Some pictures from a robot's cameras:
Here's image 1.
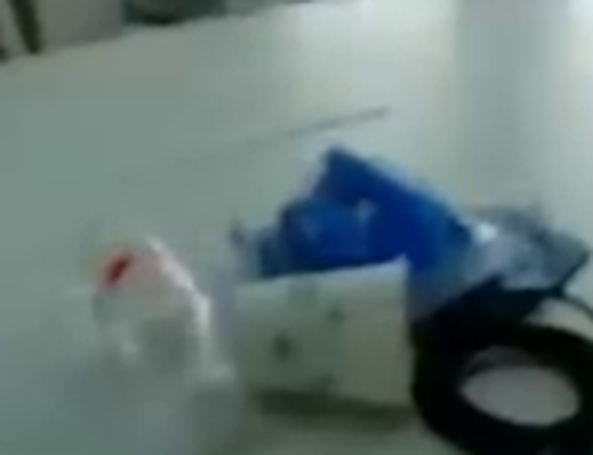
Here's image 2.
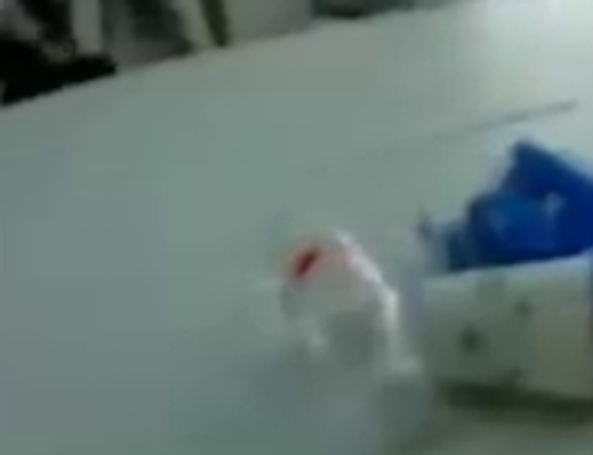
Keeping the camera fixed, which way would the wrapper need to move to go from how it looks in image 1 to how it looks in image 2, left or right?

right

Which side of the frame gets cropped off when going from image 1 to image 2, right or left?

right

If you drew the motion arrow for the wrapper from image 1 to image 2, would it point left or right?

right

